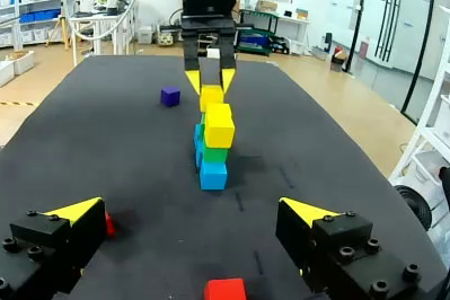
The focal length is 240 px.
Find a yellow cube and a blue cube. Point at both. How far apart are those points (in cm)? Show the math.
Yellow cube: pixel (219, 120), depth ≈ 28.3 cm
Blue cube: pixel (213, 174), depth ≈ 28.9 cm
Offset across the image ≈ 6.7 cm
Depth offset = 28.9 − 28.3 = 0.6 cm
Straight-line distance = √(offset across the image² + depth offset²) = √(6.7² + 0.6²) = 6.7 cm
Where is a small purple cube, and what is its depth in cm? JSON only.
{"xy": [168, 93], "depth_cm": 47.8}
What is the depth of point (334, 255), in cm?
5.5
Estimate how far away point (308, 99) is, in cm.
58.9
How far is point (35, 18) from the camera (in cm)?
334.9
